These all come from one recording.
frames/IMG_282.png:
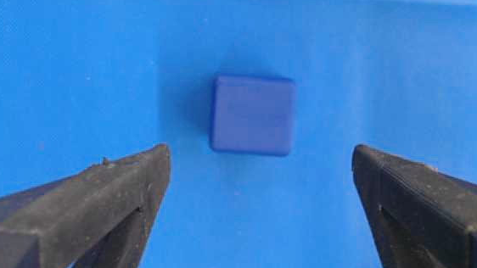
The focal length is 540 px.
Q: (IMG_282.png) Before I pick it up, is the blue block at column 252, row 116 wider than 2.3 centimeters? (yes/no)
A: yes
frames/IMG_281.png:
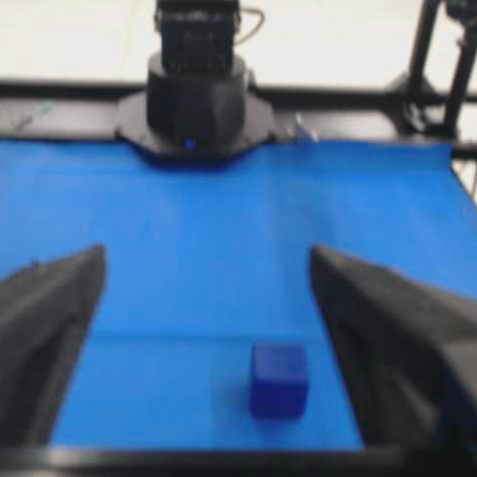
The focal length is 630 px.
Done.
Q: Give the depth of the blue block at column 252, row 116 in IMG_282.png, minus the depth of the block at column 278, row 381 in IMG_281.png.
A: -17.8 centimeters
